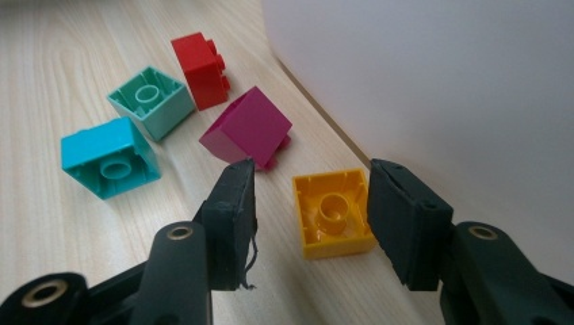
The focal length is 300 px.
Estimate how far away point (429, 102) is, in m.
0.090
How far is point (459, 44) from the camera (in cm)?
7.2
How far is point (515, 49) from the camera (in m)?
0.062
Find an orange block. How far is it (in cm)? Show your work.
Pixel: (329, 192)
Edges: (328, 174), (340, 255)
Apparent size = √((340 - 328)² + (255 - 174)²) = 82 px
Physical size ≈ 3.6 cm
Depth = focal length × physical size / apparent size = 300 × 3.6 / 82 = 13.2 cm
